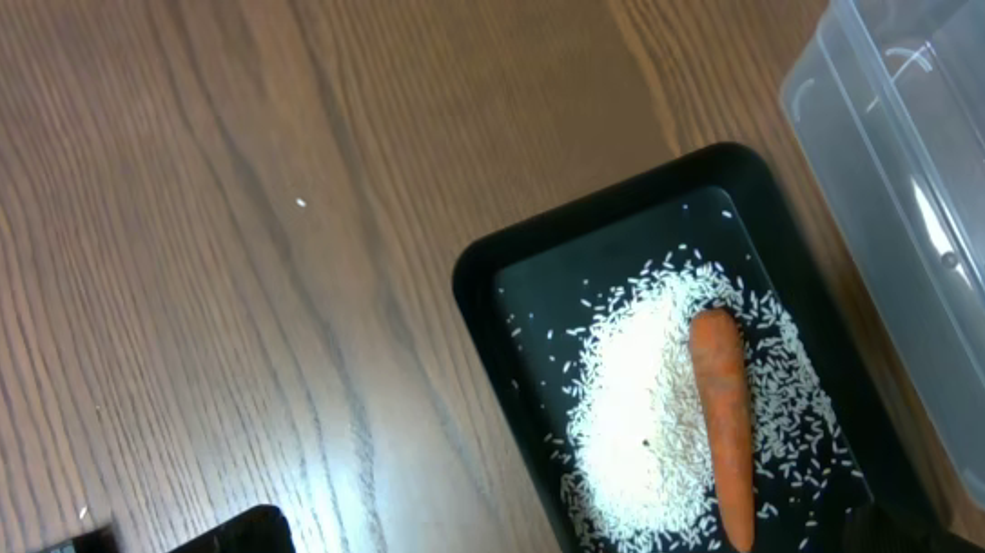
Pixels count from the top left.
**Question:** From the camera's view, to sweep the carrot away from the gripper, do you sweep to the right?
**Answer:** Yes.

**Question:** To get the carrot more centred, should the arm rotate the camera a bit left?
**Answer:** No.

